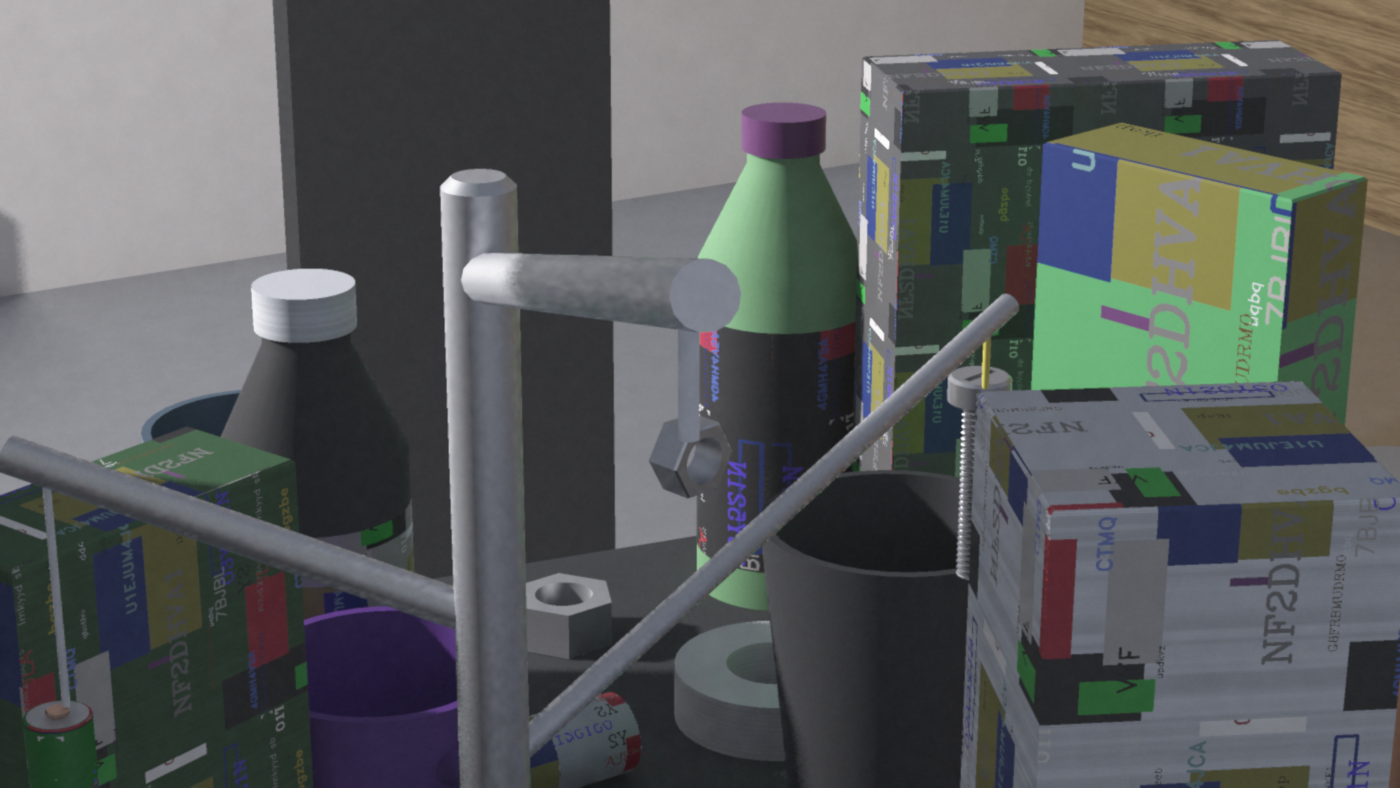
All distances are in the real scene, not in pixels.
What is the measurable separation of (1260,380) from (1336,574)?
27.4 centimetres

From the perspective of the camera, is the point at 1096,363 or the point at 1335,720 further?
the point at 1096,363

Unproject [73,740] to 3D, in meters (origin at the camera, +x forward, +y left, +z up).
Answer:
(0.536, 0.130, -0.072)

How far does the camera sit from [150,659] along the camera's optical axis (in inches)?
24.15

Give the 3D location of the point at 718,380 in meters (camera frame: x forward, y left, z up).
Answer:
(0.926, -0.007, 0.005)

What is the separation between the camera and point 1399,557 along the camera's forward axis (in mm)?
494

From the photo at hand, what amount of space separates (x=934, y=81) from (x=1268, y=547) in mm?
384

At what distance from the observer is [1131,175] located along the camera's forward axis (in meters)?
0.779

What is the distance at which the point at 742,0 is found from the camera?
14.778 ft

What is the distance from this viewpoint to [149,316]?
388.1 cm

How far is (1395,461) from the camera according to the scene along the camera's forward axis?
2.384 ft

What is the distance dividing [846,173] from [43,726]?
13.701ft

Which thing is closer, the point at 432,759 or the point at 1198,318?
the point at 432,759

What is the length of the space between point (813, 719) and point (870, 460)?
0.185 meters

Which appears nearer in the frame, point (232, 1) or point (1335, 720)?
point (1335, 720)

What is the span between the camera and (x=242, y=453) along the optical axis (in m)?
0.642

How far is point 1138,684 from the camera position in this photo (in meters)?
0.498

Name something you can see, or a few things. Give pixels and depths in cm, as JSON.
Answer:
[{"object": "bottle", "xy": [777, 331], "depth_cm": 90.9}]
